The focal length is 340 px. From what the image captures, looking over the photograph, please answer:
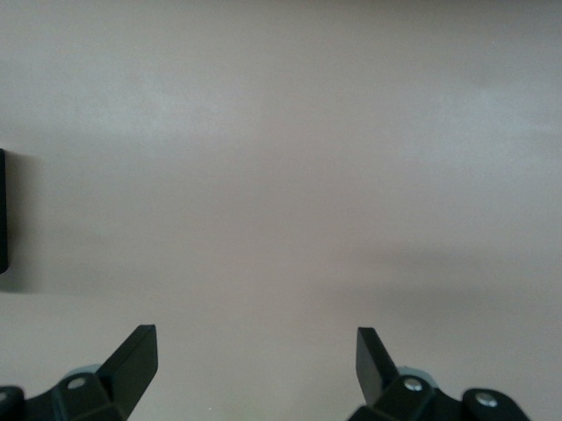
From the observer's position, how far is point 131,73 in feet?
1.821

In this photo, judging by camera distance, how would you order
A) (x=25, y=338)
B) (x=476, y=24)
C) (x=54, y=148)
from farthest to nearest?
1. (x=25, y=338)
2. (x=54, y=148)
3. (x=476, y=24)

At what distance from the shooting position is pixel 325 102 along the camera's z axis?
558 millimetres

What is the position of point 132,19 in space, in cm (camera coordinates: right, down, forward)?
(-24.4, -31.1, 54.4)

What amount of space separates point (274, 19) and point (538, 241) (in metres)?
0.585

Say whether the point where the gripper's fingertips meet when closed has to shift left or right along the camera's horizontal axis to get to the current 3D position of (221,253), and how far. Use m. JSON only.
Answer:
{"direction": "left", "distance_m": 0.097}

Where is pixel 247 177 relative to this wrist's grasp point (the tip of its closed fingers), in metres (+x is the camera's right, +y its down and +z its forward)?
(-0.050, -0.118, 0.413)

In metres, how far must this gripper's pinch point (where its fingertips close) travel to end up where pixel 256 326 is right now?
0.477

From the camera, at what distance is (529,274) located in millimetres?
594

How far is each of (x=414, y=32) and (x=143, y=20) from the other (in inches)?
17.21

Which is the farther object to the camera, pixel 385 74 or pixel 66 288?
pixel 66 288

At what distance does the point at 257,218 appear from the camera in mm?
586

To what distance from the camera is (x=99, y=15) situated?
0.543 metres

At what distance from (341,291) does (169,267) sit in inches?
12.14

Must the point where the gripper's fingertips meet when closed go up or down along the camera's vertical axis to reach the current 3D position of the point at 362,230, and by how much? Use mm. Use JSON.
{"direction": "up", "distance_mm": 28}

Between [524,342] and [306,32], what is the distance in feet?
2.186

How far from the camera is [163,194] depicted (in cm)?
58.3

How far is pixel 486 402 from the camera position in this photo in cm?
9.4

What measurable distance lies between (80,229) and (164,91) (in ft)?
0.928

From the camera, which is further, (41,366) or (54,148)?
(41,366)

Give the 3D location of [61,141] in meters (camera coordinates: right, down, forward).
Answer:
(-0.376, -0.120, 0.573)

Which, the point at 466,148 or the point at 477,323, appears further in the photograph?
the point at 477,323

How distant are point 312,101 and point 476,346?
52.9cm

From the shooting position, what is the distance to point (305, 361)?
0.624 meters

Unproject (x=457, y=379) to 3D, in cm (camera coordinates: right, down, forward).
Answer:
(32.4, 31.1, 62.4)

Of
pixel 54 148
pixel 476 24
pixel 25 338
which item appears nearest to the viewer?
pixel 476 24

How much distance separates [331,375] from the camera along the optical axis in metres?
0.627
